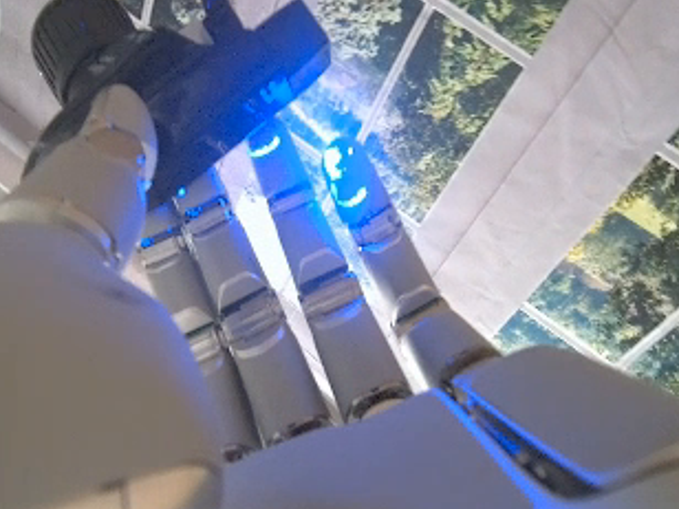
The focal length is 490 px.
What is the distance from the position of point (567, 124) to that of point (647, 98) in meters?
0.067

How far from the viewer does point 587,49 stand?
0.522m

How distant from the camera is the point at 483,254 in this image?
611mm

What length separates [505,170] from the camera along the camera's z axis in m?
0.576

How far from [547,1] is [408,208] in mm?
228

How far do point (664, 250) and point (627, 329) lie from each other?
0.288 ft

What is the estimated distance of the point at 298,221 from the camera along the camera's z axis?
0.471 ft

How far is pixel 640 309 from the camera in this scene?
1.884ft

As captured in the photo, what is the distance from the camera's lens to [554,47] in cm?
53.0

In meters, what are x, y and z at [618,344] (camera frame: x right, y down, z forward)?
(0.313, 0.098, 0.592)

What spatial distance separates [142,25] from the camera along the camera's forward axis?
67.0cm

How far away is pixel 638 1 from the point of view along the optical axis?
1.643ft

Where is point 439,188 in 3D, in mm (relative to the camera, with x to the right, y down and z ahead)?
(113, -68, 605)

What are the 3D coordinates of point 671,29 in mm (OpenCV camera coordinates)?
(293, -181, 500)

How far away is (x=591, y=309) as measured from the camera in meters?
0.590
